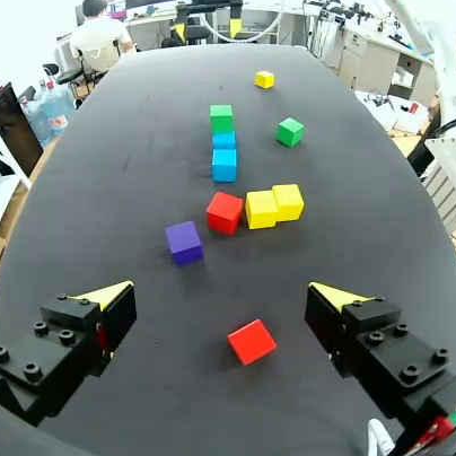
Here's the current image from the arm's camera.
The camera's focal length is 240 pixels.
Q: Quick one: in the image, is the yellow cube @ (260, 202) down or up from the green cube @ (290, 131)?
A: down
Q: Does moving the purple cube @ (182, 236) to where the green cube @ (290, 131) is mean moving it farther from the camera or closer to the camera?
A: farther
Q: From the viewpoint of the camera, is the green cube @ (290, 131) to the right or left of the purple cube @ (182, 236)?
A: right
